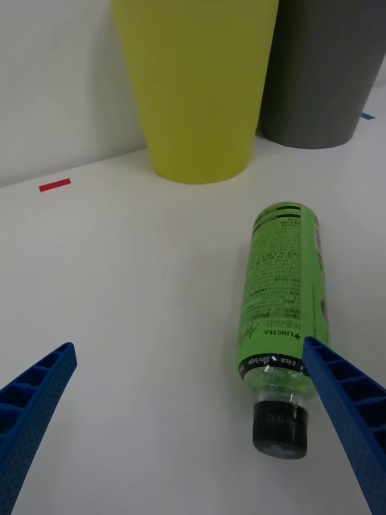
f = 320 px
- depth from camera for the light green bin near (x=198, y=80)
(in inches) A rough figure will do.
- It's about 14 in away.
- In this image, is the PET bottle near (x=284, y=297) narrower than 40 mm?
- No.
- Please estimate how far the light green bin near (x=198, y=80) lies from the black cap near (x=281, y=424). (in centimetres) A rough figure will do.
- About 34 cm.
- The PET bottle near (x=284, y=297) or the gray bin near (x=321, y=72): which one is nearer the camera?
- It looks like the PET bottle is nearer.
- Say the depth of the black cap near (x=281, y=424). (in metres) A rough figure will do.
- Roughly 0.17 m from the viewpoint.
